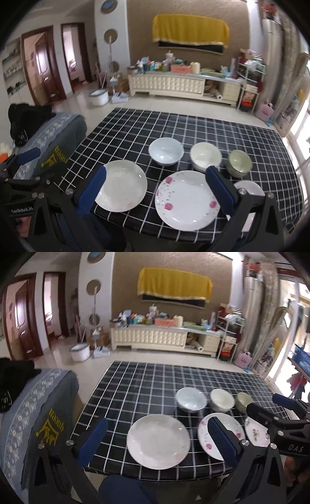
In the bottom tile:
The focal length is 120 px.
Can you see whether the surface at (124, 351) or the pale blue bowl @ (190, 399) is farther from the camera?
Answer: The more distant is the surface at (124, 351).
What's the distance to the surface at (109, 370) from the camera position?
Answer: About 59.8 cm.
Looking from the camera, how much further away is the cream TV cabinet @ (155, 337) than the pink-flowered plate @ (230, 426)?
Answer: Close to 131.4 cm.
